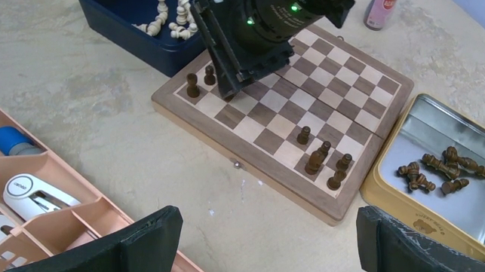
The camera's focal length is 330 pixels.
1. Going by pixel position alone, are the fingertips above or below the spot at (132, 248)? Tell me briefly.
The fingertips appear above the spot at (132, 248) in the photo.
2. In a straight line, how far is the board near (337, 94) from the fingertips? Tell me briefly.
Something like 36 cm.
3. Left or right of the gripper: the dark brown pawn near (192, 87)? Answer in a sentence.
That's left.
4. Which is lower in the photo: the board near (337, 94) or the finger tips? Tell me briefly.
The finger tips are lower in the photo.
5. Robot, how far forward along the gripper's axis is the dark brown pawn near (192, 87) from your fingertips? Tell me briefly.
About 27 cm.
